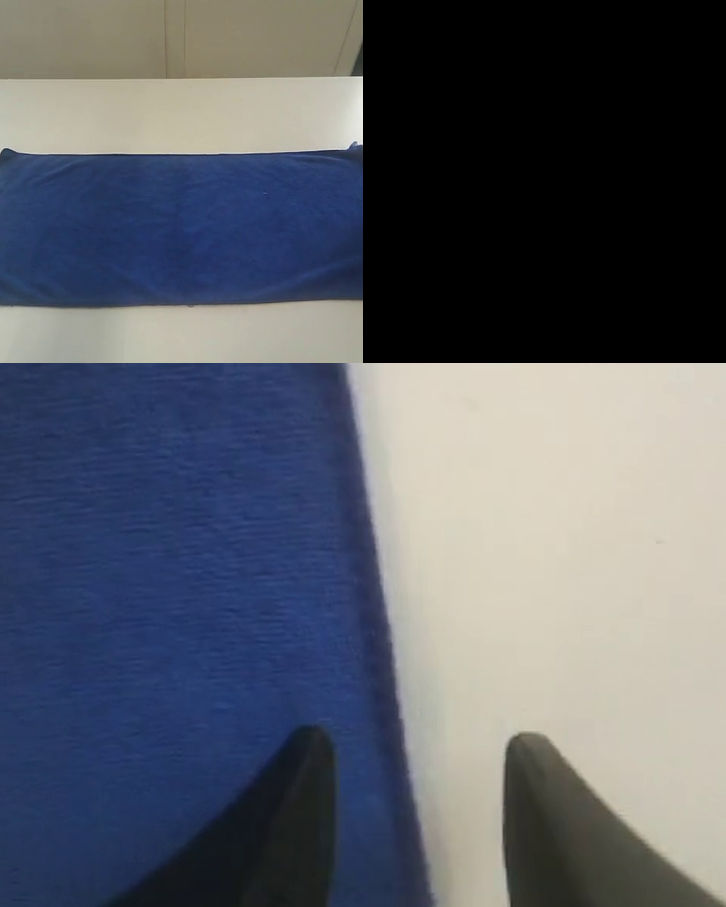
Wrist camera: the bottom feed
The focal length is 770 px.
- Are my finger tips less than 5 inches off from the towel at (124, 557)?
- yep
